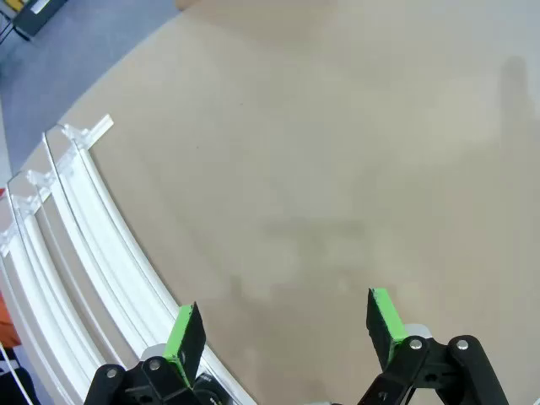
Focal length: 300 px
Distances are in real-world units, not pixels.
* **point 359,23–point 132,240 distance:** 12.4 inches
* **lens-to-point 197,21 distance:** 11.5 inches
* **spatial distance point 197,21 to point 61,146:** 8.5 inches
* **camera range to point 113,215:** 10.6 inches
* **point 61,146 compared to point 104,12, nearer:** point 61,146
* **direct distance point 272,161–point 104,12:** 51.5 inches
